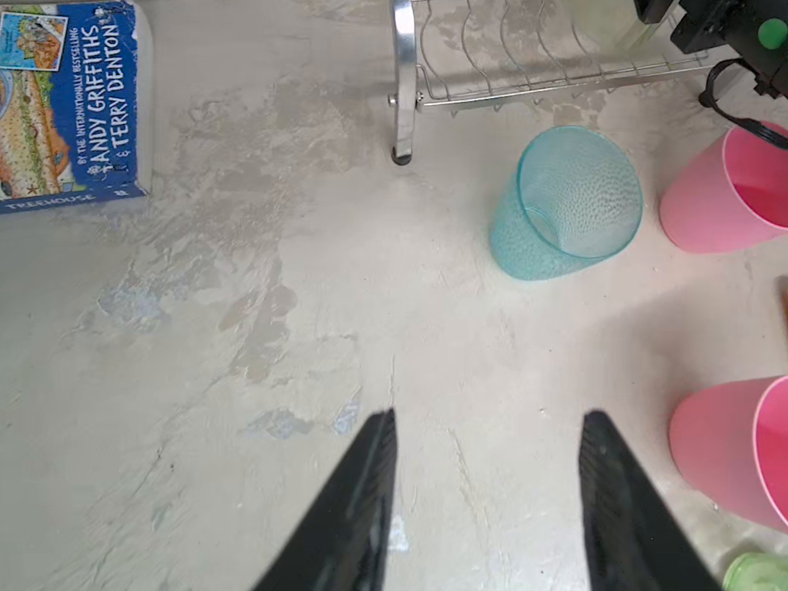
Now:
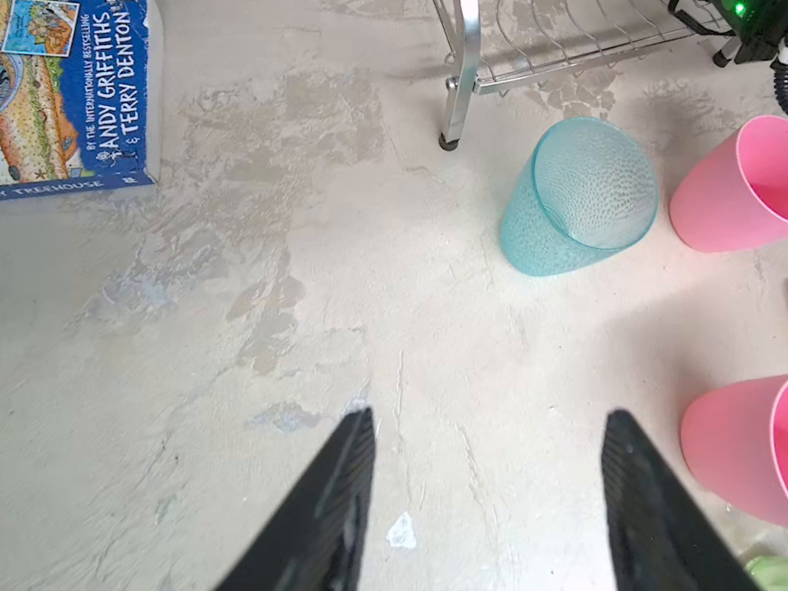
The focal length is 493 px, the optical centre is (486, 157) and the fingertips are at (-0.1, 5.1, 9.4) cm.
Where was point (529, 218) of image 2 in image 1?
[515, 227]
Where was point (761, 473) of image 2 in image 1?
[744, 473]
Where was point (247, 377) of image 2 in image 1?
[240, 386]
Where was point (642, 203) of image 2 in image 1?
[628, 210]
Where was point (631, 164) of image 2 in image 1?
[617, 171]
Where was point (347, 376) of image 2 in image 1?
[339, 383]
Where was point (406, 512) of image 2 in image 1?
[399, 515]
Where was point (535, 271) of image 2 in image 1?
[524, 276]
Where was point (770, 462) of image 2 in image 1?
[752, 462]
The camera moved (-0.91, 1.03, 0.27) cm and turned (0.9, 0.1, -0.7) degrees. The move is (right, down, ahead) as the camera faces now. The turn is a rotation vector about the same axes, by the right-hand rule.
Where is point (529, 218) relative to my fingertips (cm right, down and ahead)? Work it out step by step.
Match in image 1: (515, 227)
Lens distortion: small
Without the rotation = (515, 227) rotated by (-0.9, -0.1, 0.7) degrees = (513, 235)
Shift in y = 235 - 218 = 17 px
Pixels from centre = 235 - 157 = 78 px
Depth = (focal length × move down - pixels from centre × move ahead) / shift = (493 × 1.03 - 78 × 0.27) / 17 = (507.79 - 21.06) / 17 = 486.73 / 17 = 28.6 cm
Right of the camera ≈ 2.5 cm
Down from the camera ≈ 3.3 cm
From the fingertips = (right, down, depth) - fingertips = (2.5, 3.3, 28.6) - (-0.1, 5.1, 9.4) = (2.6, -1.8, 19.2) cm
Between the fingers? no
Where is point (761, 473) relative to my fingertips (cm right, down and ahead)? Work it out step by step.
Match in image 1: (744, 473)
Lens distortion: small
Without the rotation = (744, 473) rotated by (-0.9, -0.1, 0.7) degrees = (742, 487)
Shift in x = 742 - 761 = -19 px
Pixels from centre = 742 - 486 = 256 px
Depth = (focal length × move right - pixels from centre × move ahead) / shift = (493 × (-0.91) - 256 × 0.27) / (-19) = (-448.63 - 69.12) / (-19) = -517.75 / (-19) = 27.2 cm
Right of the camera ≈ 15.2 cm
Down from the camera ≈ 16.3 cm
From the fingertips = (right, down, depth) - fingertips = (15.2, 16.3, 27.2) - (-0.1, 5.1, 9.4) = (15.3, 11.2, 17.8) cm
Between the fingers? no
